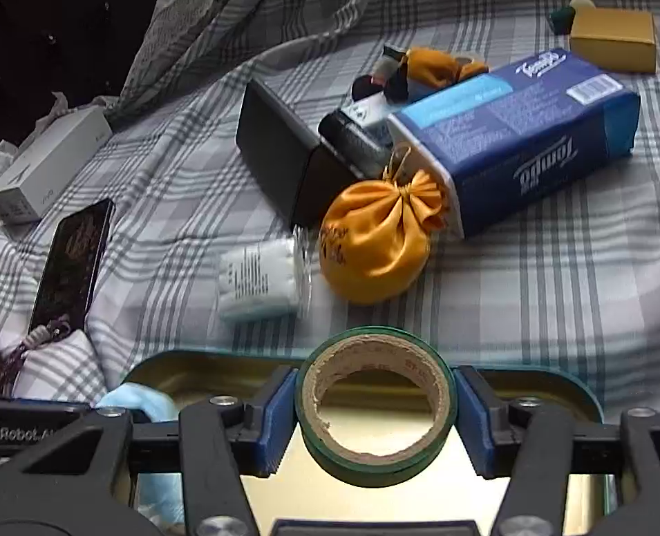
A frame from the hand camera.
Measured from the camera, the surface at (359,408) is 30.5cm away.
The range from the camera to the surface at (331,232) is 32.1cm.
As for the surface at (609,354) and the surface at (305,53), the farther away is the surface at (305,53).
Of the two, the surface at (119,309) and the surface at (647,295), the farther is the surface at (119,309).
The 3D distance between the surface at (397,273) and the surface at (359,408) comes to 8.5cm.
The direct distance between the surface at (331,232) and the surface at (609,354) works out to 18.3cm.
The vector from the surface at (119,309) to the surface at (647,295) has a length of 40.3cm.
